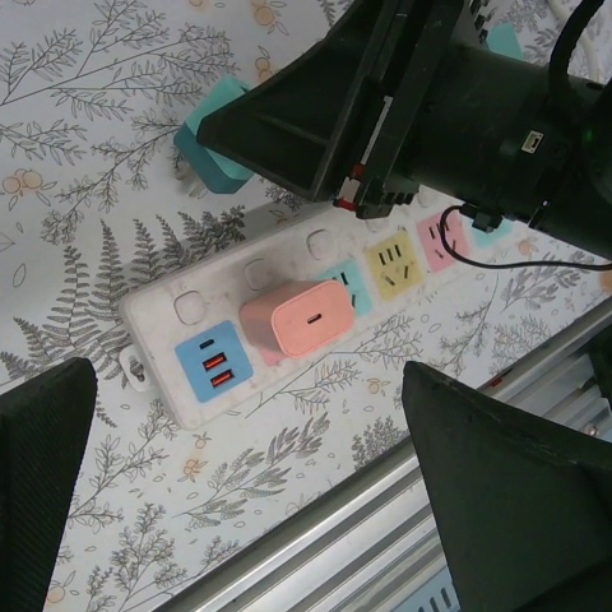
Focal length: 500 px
How far in front of the tool tip does the teal two-port plug seen at <212, 170> sit along the tool axis, ignoring sideways offset, in centimetres?
14.7

side-to-side offset of the aluminium rail seen at <375, 510> from fingertips
In centimetres, please. Count right as positive.
8.9

If I wanted my jaws lined up with the white power strip seen at <222, 334>, how far would I slide sideways, in centimetres? Positive means right.
-1.3

Hey, is the hand aimed at the teal two-port plug seen at <212, 170> to within about 2.7 cm?
no

What is the fingertip distance to the pink plug seen at <301, 319>, in centimetres?
8.9

Distance the end effector must still advance to draw even with the aluminium rail seen at <375, 510>, in centimetres?
3.2

